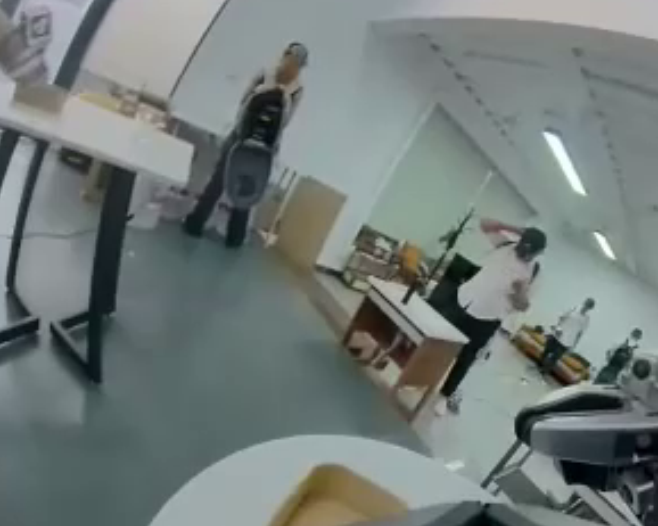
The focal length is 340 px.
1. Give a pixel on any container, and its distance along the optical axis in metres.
x=322, y=504, 0.30 m
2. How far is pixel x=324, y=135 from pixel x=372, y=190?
0.91 m
